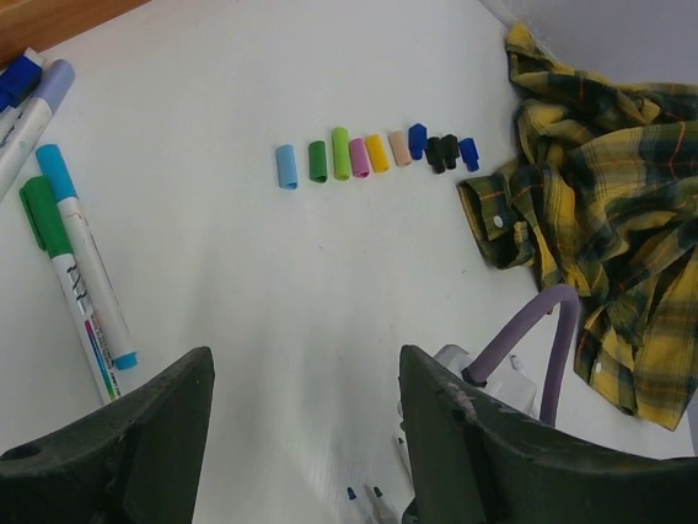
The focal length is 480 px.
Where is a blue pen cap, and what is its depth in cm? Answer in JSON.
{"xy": [49, 154], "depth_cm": 24.4}
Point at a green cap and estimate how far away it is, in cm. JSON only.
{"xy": [38, 199], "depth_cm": 23.5}
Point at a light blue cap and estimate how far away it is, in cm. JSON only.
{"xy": [57, 79], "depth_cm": 25.4}
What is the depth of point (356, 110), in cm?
41.0
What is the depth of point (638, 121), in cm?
51.3
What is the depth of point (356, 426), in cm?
33.0
